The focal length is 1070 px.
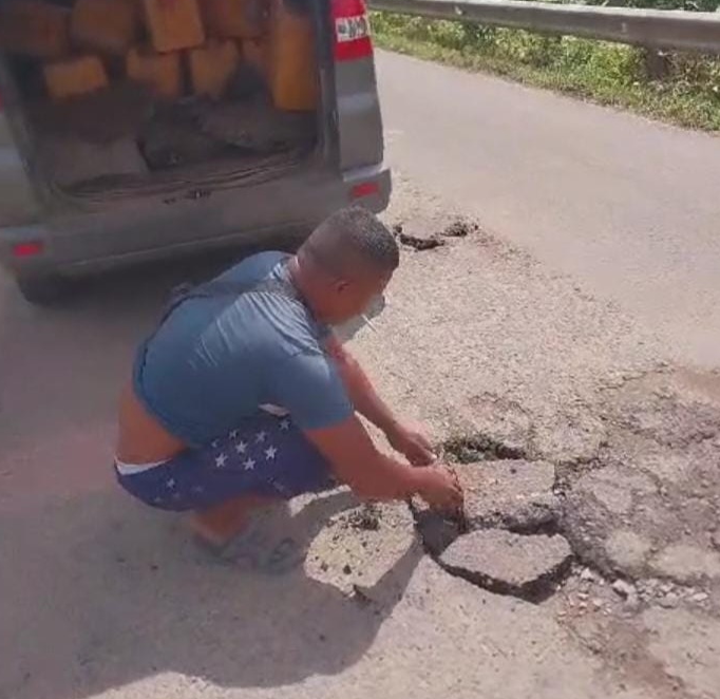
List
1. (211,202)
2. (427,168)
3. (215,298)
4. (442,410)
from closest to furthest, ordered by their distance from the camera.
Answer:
(215,298) → (442,410) → (211,202) → (427,168)

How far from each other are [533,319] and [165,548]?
1.85m

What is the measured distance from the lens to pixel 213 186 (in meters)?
4.37

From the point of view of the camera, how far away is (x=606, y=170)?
6.20m

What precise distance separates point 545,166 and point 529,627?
4172 mm

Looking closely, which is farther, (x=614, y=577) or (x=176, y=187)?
(x=176, y=187)

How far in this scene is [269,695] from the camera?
8.45 ft

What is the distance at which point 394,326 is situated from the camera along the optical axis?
4.38 m

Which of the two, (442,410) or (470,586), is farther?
(442,410)

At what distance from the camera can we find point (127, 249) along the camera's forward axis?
170 inches

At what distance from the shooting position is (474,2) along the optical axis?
35.8 ft

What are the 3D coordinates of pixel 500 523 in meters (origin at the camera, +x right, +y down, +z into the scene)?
(0.40, 0.49, 3.03)

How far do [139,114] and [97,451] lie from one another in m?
1.96

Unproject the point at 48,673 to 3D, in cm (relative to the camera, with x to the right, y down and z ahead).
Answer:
(-79, 82, 271)

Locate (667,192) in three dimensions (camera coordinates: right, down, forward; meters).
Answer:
(1.65, -0.84, 5.71)

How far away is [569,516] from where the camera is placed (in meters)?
3.02

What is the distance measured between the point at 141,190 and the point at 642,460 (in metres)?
2.31

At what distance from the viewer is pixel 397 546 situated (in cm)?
301

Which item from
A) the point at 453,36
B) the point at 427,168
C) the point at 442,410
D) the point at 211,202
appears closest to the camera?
the point at 442,410

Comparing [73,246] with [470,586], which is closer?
[470,586]

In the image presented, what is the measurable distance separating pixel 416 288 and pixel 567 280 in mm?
660

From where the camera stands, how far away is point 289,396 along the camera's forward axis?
2.62 m

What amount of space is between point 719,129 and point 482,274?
9.35 feet
